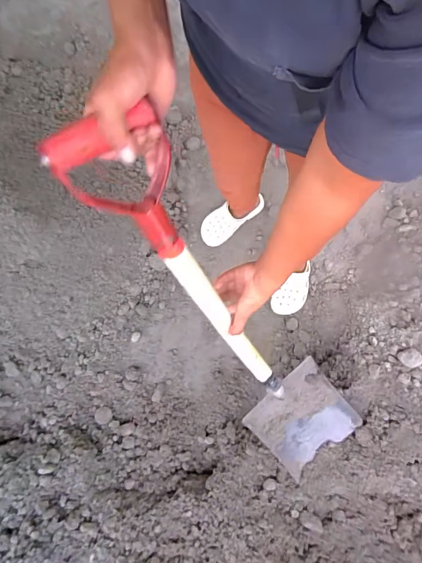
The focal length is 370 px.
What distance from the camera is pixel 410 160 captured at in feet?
0.835

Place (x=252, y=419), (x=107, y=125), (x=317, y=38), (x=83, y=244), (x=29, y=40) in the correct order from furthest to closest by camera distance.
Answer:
(x=29, y=40) → (x=83, y=244) → (x=252, y=419) → (x=107, y=125) → (x=317, y=38)

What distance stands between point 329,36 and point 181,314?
1.098m

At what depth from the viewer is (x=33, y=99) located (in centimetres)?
137.6

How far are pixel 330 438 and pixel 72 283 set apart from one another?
0.889 metres

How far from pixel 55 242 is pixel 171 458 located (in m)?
0.737

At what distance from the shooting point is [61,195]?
112.3 cm

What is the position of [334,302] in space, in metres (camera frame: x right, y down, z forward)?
(0.409, 0.067, 1.165)

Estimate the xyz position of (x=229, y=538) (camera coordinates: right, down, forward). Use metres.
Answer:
(0.055, 0.656, 0.984)

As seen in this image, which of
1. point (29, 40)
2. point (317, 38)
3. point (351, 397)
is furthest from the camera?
point (29, 40)

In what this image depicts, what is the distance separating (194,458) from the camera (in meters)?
1.163

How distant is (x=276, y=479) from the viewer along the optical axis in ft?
3.418

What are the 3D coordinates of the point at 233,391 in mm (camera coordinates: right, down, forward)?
(78, 350, 1197)

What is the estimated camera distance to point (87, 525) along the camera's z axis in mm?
1040

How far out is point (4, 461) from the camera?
117.0 cm

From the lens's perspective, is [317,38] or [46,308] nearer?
[317,38]

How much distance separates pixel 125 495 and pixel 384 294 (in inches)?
37.76

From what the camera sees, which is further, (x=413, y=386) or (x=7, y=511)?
(x=7, y=511)

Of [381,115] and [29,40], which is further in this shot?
[29,40]

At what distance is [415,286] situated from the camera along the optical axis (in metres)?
1.095

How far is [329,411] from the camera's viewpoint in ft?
3.284

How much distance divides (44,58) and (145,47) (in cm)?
157.1

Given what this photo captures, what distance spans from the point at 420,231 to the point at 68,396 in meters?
1.275
